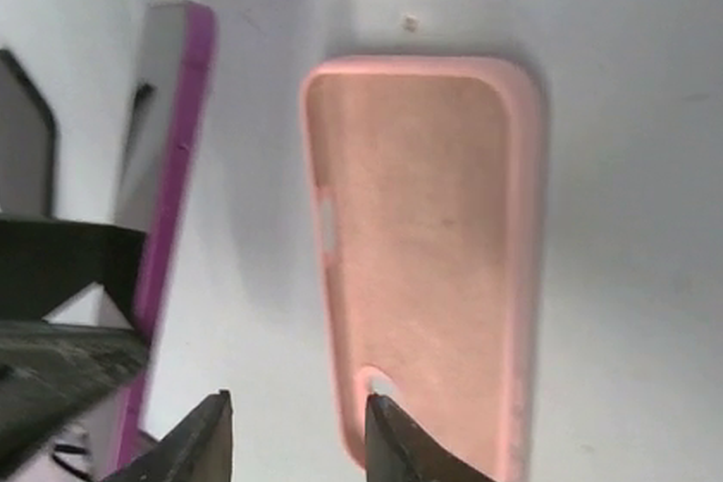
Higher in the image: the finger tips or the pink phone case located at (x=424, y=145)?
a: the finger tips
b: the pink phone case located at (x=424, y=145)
b
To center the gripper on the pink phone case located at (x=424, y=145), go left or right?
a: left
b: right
b
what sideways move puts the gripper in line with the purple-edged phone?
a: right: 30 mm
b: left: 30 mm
b
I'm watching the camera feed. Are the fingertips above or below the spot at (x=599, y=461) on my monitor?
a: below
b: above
b
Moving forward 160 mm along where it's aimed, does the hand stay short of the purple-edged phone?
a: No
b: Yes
a
